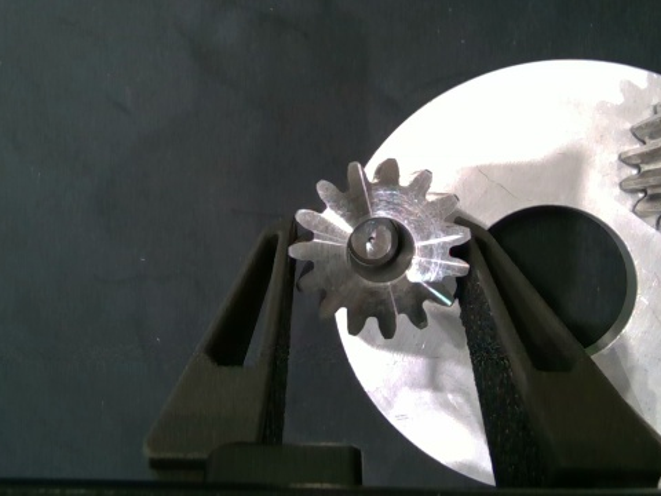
distance camera to the round silver plate at <543, 124>: 5.2 inches
depth to the silver gear at <380, 248>: 4.1 inches
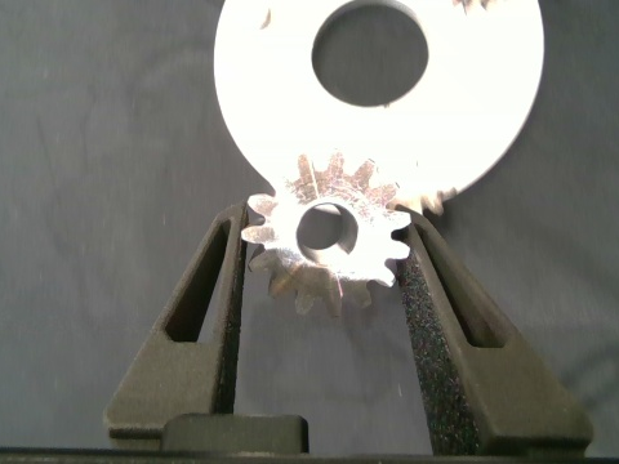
distance camera to the spot at <70, 204>: 8.1 inches
depth to the spot at <445, 230>: 7.5 inches
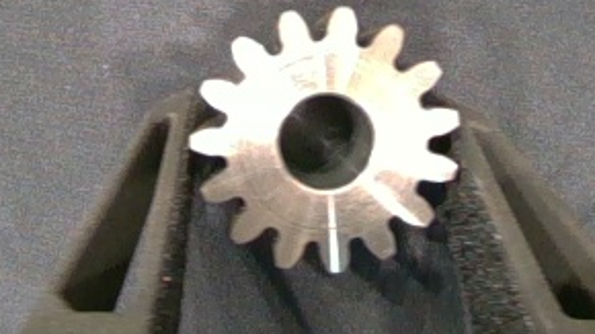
distance camera to the larger gear at <327, 144>: 4.8 inches
depth to the spot at <312, 78>: 4.2 inches
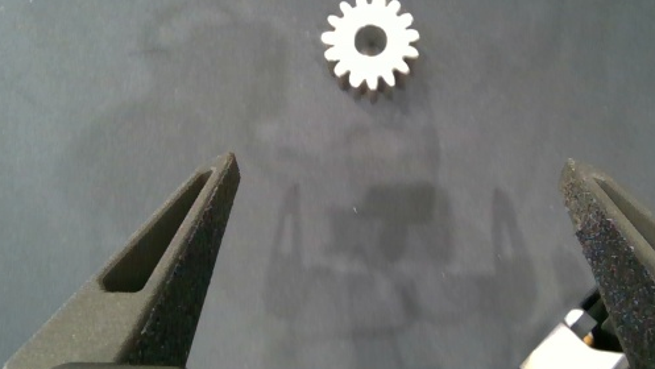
distance camera to the smaller gear at <370, 41>: 7.8 inches
depth to the spot at <396, 261>: 8.3 inches
